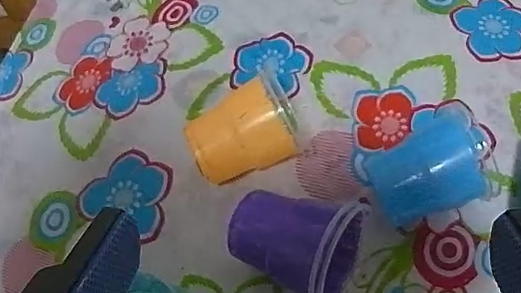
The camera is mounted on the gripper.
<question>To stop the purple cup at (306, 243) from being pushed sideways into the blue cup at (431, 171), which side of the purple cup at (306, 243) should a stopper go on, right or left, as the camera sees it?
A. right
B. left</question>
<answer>A</answer>
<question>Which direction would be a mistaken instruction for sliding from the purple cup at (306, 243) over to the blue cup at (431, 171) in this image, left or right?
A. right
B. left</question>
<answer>B</answer>
